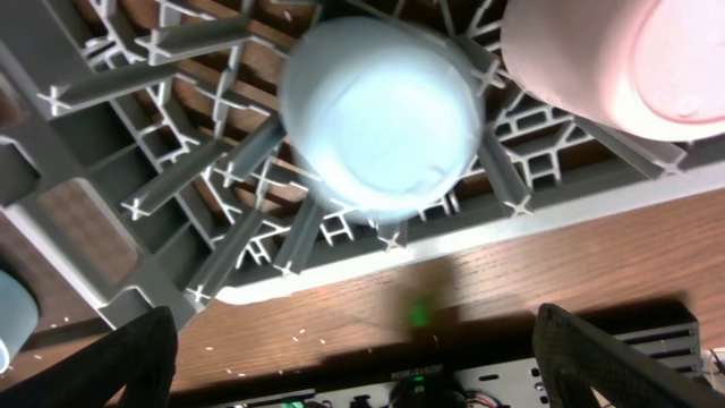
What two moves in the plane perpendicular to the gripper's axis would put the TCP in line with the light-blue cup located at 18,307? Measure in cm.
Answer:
30.9 left; 15.3 down
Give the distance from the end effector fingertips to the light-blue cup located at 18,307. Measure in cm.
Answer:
39.1
